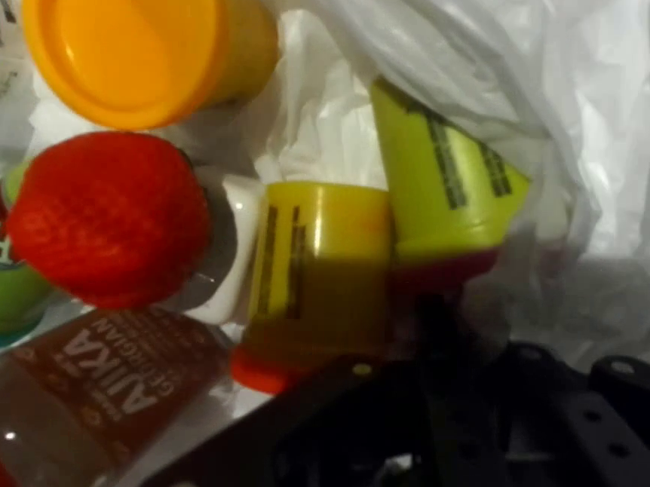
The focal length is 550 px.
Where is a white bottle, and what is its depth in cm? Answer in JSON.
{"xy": [209, 296], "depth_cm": 16.9}
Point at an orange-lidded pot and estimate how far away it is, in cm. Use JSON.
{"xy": [155, 50], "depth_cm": 12.9}
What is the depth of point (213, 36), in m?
0.125
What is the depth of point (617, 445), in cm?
9.0
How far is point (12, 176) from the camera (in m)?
0.169
